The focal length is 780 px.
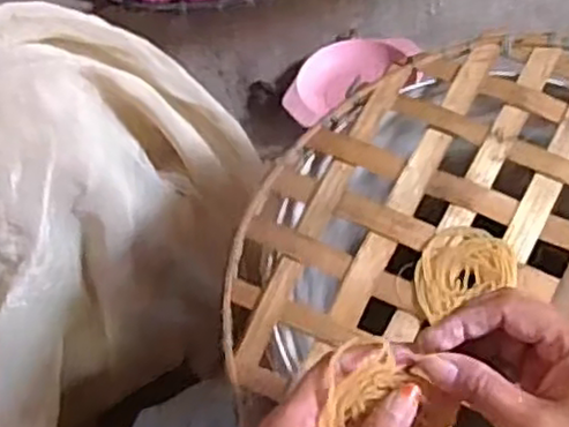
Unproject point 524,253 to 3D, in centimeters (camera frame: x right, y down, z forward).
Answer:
(15.8, 2.6, 49.3)

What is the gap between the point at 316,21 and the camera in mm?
1102

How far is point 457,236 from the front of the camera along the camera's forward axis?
1.650 ft

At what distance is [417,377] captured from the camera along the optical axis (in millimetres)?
364

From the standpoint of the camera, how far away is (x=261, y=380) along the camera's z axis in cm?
50.0

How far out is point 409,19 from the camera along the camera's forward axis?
1.06 meters

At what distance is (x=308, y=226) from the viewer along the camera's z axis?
53.7 centimetres

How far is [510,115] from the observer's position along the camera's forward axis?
0.54m

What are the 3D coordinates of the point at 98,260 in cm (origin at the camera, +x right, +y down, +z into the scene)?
(-14.9, 4.0, 68.0)

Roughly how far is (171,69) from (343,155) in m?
0.22

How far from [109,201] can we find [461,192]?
0.924ft

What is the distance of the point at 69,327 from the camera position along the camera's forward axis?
28.15 inches

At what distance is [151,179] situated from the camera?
0.69 meters

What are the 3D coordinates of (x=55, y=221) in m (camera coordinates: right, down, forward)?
(-0.171, 0.007, 0.639)
